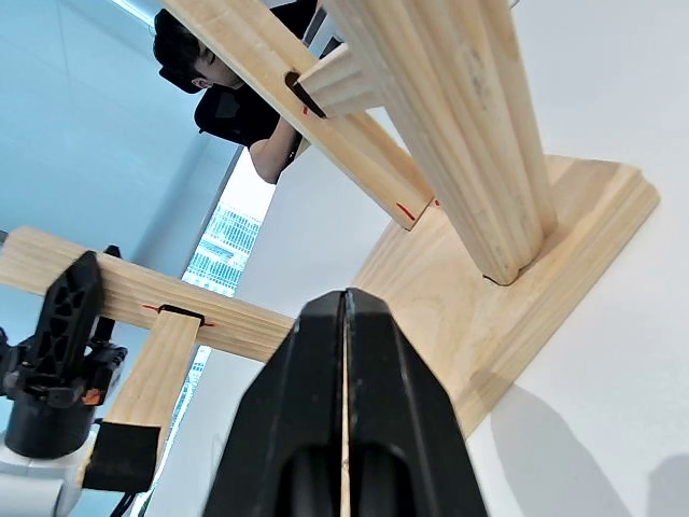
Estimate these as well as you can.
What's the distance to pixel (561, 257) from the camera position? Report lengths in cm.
~13.5 cm
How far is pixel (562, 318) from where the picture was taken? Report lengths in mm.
~147 mm
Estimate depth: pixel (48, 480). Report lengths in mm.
~218 mm
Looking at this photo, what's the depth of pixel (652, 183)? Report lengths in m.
~0.147 m
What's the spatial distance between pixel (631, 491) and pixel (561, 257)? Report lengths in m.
~0.087 m
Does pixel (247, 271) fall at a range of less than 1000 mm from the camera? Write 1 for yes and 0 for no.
1
